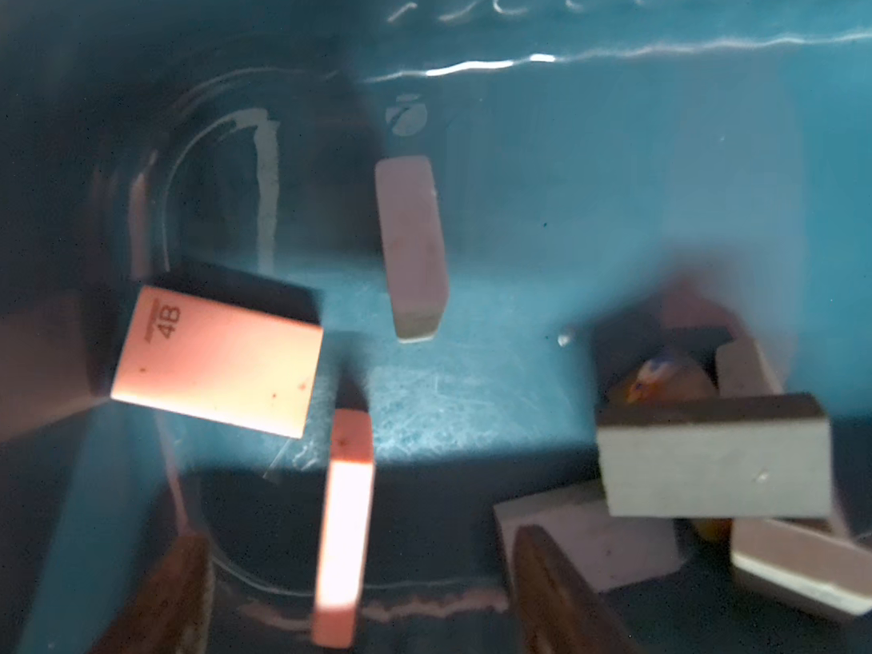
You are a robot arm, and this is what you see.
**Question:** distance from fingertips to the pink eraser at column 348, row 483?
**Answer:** ~0.024 m

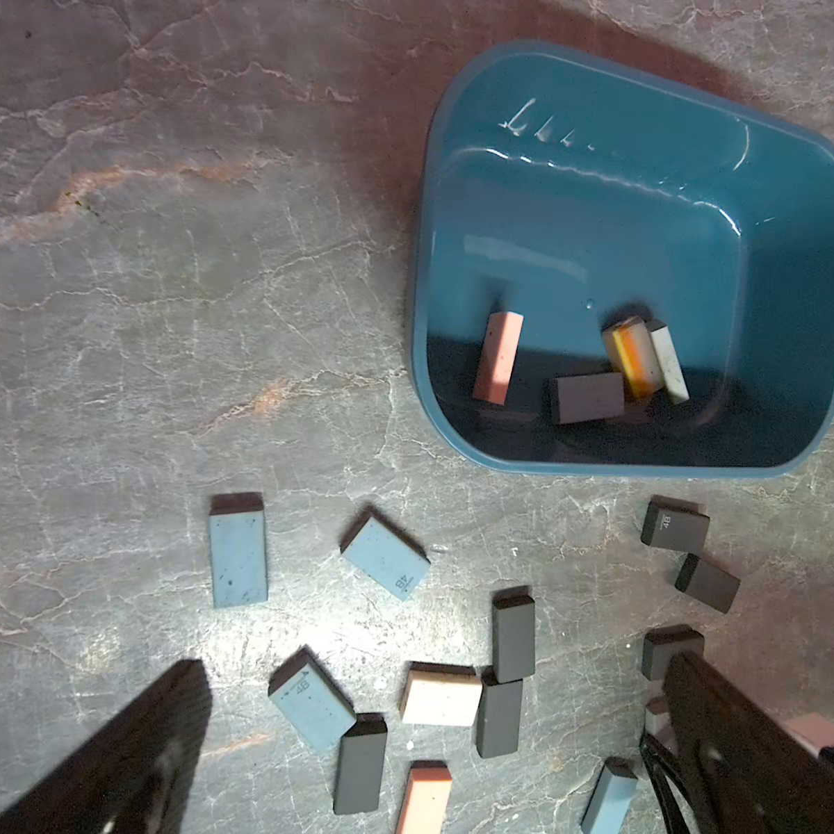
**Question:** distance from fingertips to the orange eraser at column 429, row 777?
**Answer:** ~0.235 m

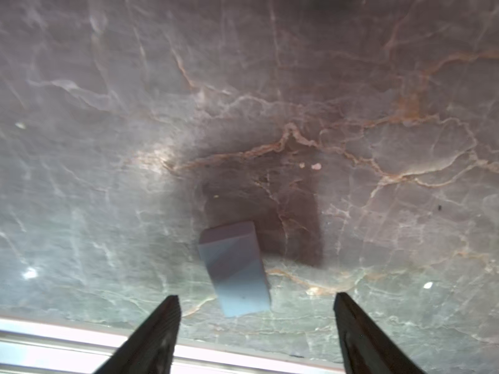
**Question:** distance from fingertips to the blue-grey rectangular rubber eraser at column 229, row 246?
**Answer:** ~0.029 m

